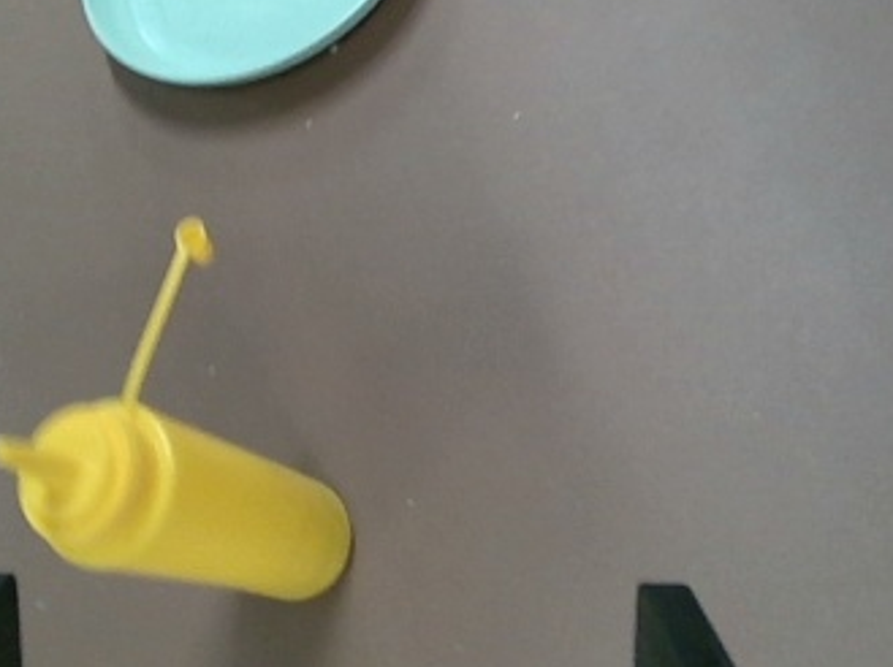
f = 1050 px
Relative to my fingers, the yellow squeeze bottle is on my left.
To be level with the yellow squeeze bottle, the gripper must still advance 5 inches.
